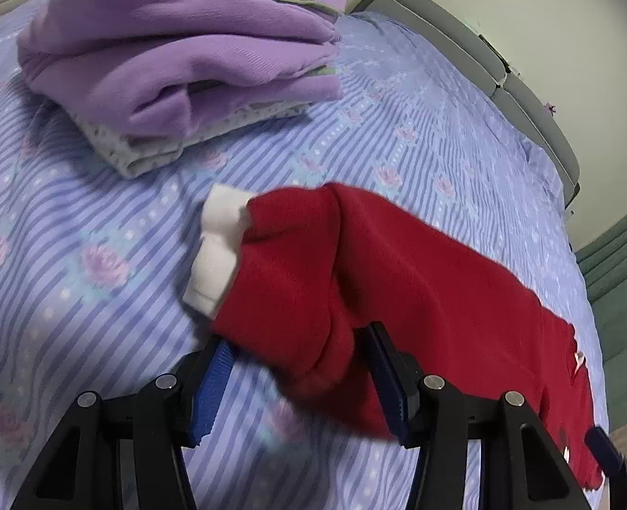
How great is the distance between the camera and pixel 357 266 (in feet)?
0.364

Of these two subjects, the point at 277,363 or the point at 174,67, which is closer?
the point at 174,67

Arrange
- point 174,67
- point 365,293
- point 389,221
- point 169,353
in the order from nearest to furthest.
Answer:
point 174,67, point 169,353, point 365,293, point 389,221

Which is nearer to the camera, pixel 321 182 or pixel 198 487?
pixel 198 487

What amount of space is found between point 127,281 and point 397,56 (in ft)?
2.623

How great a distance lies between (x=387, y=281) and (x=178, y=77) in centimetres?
10.5

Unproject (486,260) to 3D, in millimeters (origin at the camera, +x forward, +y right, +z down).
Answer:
(182, 127, 4)

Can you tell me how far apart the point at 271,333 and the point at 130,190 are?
88 mm

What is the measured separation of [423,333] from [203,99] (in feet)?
0.410

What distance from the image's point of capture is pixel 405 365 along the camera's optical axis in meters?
0.084

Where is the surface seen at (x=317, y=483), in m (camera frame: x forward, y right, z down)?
(0.087, 0.003, 0.090)

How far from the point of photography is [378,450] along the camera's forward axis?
0.104 metres

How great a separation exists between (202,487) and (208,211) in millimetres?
102

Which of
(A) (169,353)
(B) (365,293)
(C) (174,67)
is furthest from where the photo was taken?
(B) (365,293)

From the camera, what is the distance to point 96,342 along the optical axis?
0.074 metres

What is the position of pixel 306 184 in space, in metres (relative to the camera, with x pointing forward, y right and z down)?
(0.152, -0.004, -0.038)

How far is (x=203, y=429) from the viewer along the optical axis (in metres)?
0.066

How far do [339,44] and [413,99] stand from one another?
5.79 inches

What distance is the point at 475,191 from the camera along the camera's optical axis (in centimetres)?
27.8

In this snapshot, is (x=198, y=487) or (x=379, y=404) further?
(x=379, y=404)

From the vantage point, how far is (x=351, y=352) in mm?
102

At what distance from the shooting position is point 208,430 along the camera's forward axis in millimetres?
71

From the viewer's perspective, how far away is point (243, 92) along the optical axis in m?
0.102
